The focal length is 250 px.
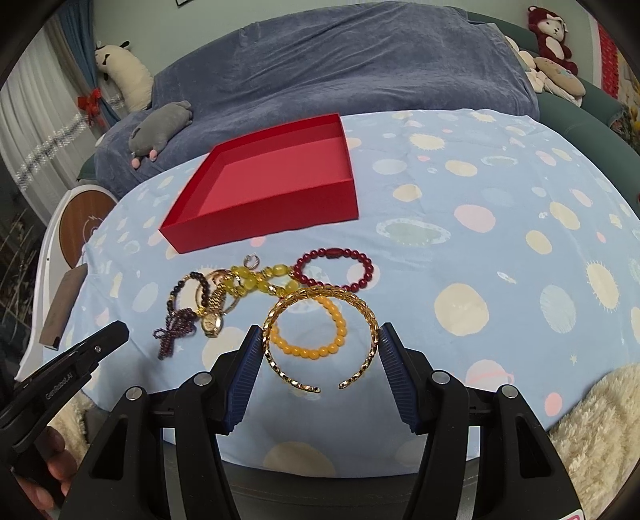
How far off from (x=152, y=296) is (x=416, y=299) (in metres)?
0.30

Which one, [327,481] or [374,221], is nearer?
[327,481]

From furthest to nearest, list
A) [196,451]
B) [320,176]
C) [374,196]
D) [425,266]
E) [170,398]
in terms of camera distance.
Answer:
[320,176]
[374,196]
[425,266]
[170,398]
[196,451]

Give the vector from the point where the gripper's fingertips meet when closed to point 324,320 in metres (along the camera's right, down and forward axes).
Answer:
(0.001, 0.004, 0.067)

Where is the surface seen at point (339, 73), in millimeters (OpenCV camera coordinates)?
(86, -934, 910)

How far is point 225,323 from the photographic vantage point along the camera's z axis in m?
0.21

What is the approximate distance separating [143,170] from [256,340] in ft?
4.25

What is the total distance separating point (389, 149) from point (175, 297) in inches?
14.22

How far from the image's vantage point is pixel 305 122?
379 millimetres

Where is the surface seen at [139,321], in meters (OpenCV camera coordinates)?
(-0.223, 0.064, 0.239)

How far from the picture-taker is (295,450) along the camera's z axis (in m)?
0.14

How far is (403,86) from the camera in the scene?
29.69 inches

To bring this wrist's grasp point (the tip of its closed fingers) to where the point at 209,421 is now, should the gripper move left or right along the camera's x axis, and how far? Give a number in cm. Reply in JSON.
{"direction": "left", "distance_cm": 3.3}

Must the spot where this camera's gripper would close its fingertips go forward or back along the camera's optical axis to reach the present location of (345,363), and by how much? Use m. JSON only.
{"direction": "forward", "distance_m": 0.041}

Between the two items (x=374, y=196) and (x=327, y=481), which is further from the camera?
(x=374, y=196)

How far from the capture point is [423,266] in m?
0.20

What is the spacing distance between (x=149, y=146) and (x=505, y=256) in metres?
1.38

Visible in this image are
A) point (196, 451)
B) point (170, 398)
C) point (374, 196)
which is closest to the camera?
point (196, 451)

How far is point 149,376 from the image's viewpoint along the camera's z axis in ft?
0.63

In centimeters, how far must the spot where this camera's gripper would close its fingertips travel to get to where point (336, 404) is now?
6.2

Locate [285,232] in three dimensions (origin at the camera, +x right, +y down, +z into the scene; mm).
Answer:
(-40, -41, 270)

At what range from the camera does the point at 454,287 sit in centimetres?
18.5

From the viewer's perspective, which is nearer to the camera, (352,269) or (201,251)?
(352,269)

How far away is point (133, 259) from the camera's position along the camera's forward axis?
32.6 centimetres

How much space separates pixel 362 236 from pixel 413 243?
0.05 m

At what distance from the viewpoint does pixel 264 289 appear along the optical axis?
8.90 inches

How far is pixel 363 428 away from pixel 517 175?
366 millimetres
